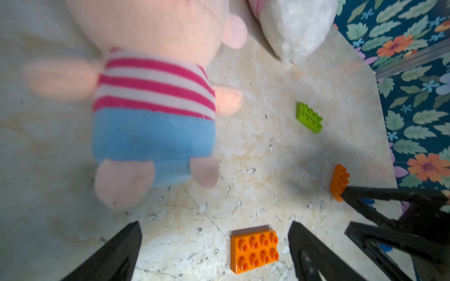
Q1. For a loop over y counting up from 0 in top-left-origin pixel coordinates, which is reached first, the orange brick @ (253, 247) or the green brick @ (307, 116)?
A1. the green brick

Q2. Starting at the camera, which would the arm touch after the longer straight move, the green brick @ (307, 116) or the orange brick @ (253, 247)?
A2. the green brick

